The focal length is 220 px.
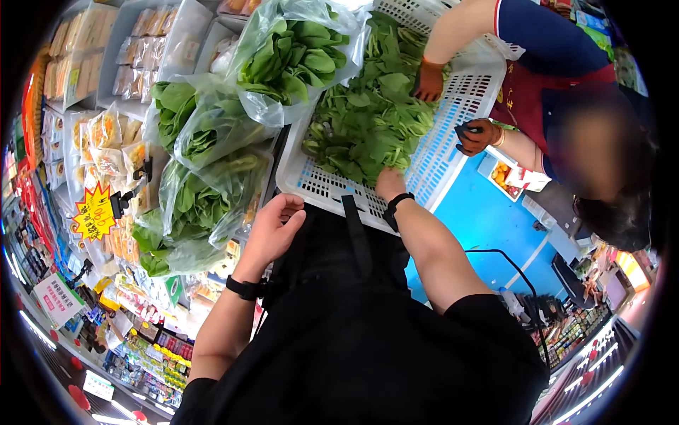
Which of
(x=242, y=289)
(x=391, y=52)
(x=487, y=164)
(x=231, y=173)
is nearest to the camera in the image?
(x=242, y=289)

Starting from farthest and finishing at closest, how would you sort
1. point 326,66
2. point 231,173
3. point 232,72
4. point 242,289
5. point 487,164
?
1. point 487,164
2. point 231,173
3. point 242,289
4. point 326,66
5. point 232,72

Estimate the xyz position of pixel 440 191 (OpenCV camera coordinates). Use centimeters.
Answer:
(28.2, -3.2, 52.6)

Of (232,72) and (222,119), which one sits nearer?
(232,72)

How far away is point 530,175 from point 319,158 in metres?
1.581

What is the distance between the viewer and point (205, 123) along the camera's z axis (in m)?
0.296

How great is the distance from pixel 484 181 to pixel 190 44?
1.996 metres

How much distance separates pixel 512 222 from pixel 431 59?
2.190 metres

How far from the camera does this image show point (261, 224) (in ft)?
1.207

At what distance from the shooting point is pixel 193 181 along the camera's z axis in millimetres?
385

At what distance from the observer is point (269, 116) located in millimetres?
262

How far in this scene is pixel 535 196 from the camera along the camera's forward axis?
53.90 inches

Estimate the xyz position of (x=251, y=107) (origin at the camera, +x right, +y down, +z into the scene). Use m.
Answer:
(-0.113, -0.132, 0.261)

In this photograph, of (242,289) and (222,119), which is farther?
(242,289)

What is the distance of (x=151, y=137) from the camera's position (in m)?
0.330

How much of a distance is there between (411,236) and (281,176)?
32.9 cm

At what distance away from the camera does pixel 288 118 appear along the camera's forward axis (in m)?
0.315

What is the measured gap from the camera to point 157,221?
0.392 metres

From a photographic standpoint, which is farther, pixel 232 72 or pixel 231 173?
pixel 231 173

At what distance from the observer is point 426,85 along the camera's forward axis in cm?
46.3

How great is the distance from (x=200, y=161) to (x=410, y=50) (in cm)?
65.1

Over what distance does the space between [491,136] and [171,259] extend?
2.691 ft

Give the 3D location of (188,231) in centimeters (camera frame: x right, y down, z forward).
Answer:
(-36.3, 6.8, 45.0)
